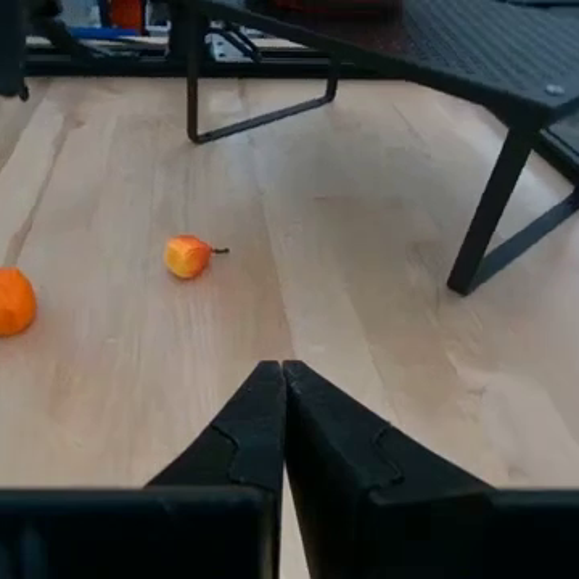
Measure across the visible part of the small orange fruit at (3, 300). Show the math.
Physical span: about 4.1 cm
Opposite edges: (3, 267), (3, 335)
Span in the image = 335 - 267 = 68 px
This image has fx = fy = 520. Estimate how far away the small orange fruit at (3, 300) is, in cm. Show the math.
Depth = focal length * physical span / span in the image = 520 * 4.1 / 68 = 31.4 cm
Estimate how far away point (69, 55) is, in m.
0.67
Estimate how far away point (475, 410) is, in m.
0.29
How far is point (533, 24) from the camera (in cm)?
39.4
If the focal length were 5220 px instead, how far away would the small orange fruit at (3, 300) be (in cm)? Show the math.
Depth = focal length * physical span / span in the image = 5220 * 4.1 / 68 = 314.7 cm
